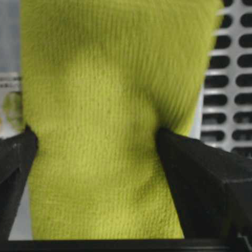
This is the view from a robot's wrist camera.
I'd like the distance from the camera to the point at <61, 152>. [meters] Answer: 0.160m.
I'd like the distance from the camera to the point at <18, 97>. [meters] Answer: 0.161m.
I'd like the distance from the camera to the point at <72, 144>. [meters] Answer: 0.160m.
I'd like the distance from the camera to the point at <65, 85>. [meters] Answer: 0.156m.
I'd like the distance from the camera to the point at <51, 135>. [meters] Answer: 0.158m.
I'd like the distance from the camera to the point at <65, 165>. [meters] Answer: 0.162m.
